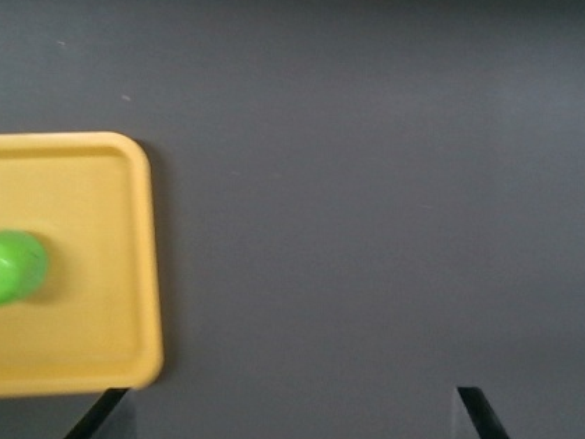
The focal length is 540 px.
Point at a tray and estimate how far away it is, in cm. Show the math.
Location: (74, 189)
Endpoints: (9, 136), (16, 394)
Span in the image = sqrt((16 - 9)^2 + (394 - 136)^2) = 258 px
Actual span ≈ 26.8 cm
Distance = focal length * actual span / span in the image = 540 * 26.8 / 258 = 56.1 cm
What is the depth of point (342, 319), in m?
0.599
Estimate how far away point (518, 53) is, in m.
0.580
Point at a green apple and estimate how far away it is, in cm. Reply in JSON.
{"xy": [0, 266], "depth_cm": 49.8}
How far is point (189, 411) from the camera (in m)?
0.597
